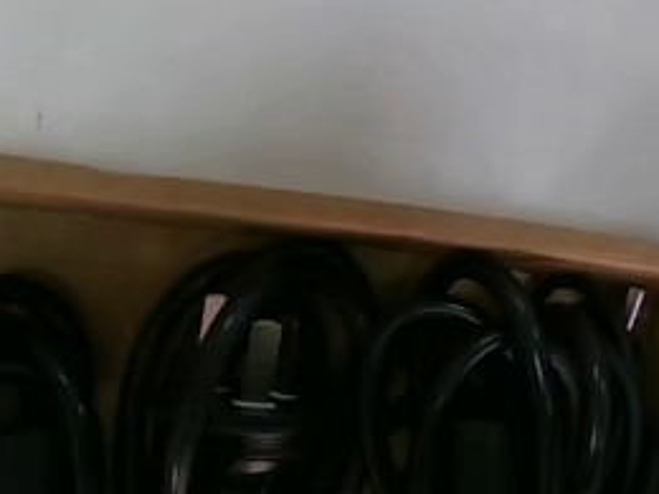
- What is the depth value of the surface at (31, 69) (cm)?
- Around 25.7 centimetres
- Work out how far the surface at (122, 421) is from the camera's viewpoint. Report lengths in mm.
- Around 245 millimetres
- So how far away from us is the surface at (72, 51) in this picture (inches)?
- Around 10.2 inches
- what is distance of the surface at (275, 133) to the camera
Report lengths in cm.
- Around 26.3 centimetres
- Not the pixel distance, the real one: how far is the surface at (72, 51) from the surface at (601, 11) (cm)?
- Around 14.2 centimetres
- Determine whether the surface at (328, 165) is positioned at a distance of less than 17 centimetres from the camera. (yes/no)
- No
